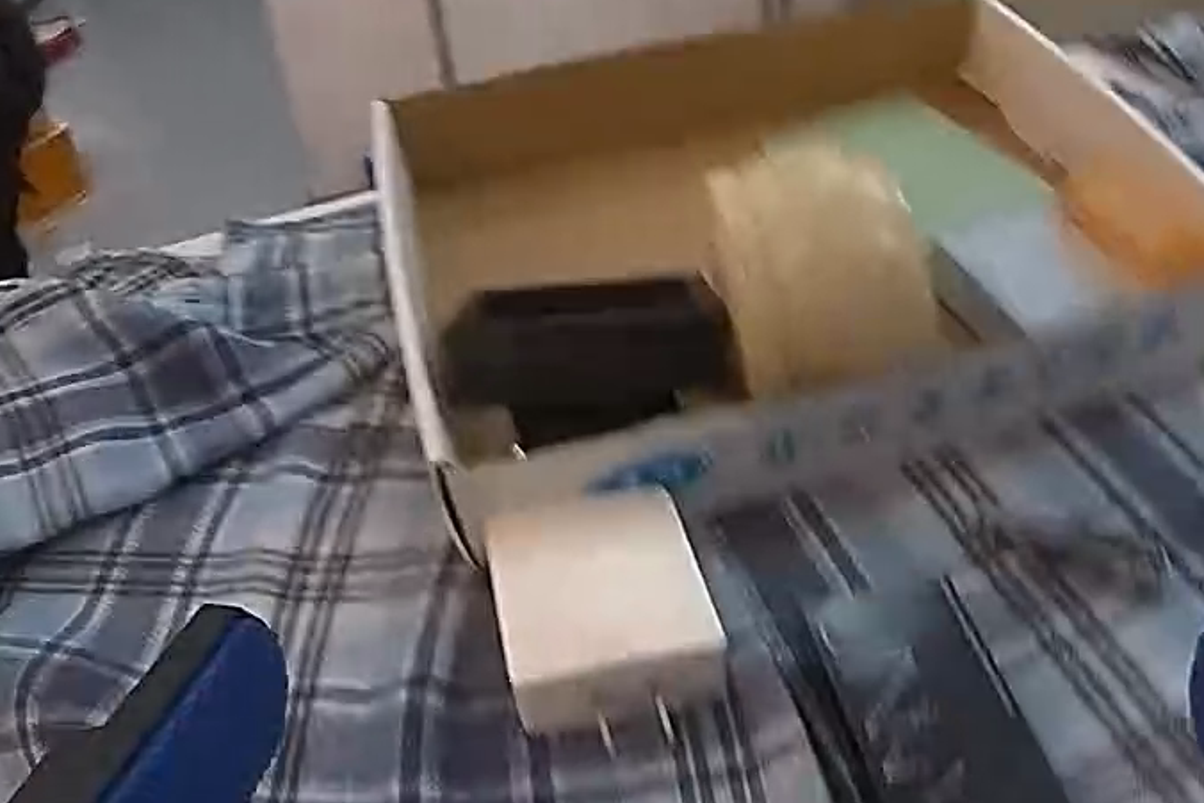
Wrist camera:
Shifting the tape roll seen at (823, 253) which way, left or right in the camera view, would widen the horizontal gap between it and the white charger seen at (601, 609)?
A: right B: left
A
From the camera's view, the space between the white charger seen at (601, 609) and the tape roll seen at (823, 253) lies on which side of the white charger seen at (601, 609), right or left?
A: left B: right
B
